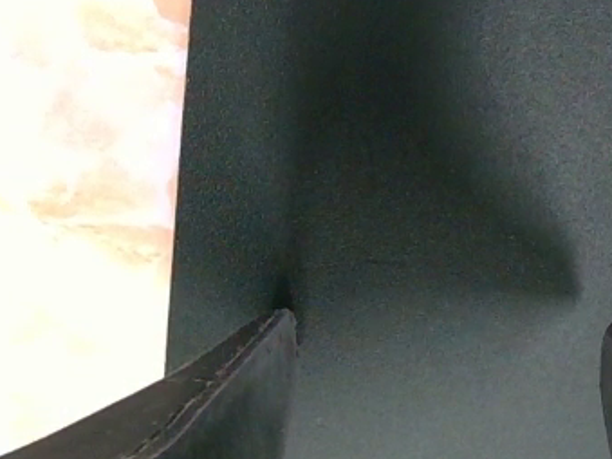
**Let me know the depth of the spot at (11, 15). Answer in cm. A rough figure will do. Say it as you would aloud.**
Thirteen centimetres.

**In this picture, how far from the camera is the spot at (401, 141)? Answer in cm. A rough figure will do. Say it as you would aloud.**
Fourteen centimetres.

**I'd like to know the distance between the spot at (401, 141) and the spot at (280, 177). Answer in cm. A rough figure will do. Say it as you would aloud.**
Two centimetres.

